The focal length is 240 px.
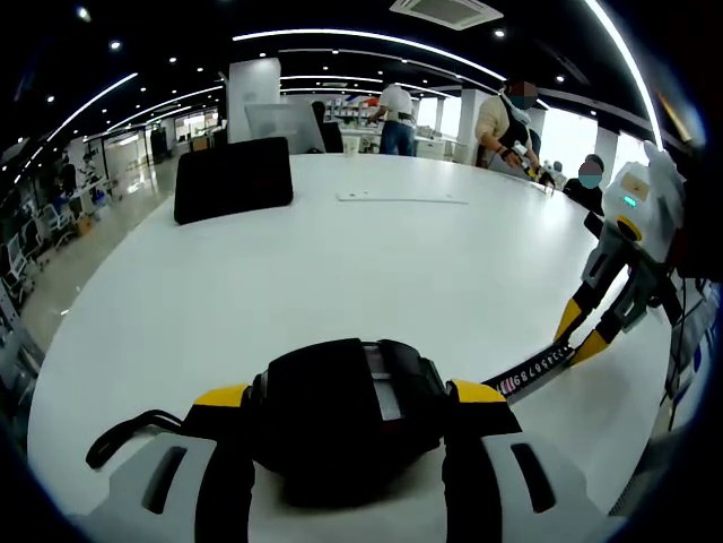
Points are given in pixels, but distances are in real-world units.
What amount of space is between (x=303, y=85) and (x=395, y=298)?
694.6 centimetres

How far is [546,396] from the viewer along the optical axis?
0.137 meters

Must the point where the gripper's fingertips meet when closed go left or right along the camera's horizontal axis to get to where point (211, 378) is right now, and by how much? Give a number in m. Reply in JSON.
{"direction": "left", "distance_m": 0.111}

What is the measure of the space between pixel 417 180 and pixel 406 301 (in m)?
0.506

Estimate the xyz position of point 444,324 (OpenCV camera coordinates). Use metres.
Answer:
(0.080, 0.044, 0.206)

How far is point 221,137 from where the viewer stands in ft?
11.315

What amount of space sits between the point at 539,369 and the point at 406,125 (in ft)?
9.177

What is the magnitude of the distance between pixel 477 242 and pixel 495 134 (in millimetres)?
1309

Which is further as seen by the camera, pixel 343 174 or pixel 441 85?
pixel 441 85

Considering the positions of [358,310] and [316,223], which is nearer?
[358,310]

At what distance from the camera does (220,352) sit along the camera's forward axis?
0.162m

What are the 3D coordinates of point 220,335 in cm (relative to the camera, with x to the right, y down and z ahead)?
(-11.6, 5.0, 17.6)

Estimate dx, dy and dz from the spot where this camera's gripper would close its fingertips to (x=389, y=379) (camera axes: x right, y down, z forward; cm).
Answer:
(0.7, -2.6, -4.6)

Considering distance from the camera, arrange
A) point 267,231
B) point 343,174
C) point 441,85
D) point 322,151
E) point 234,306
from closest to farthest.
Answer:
point 234,306, point 267,231, point 343,174, point 322,151, point 441,85

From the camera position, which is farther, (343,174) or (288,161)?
(343,174)

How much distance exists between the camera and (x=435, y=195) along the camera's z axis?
1.701ft

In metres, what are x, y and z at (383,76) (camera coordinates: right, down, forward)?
(0.665, -4.973, 4.410)

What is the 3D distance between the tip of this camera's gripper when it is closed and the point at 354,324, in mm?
87

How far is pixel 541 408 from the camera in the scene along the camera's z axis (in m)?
0.129

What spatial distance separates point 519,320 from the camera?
0.209 meters

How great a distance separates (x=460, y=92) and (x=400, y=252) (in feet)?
22.501

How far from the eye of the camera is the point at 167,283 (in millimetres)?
220

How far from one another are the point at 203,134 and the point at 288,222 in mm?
5740

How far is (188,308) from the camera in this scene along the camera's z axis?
19.5 cm

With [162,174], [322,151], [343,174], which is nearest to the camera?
[343,174]

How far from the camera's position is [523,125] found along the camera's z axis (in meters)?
1.029

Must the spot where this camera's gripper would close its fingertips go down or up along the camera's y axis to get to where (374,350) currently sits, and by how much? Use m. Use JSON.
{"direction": "up", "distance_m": 0.034}
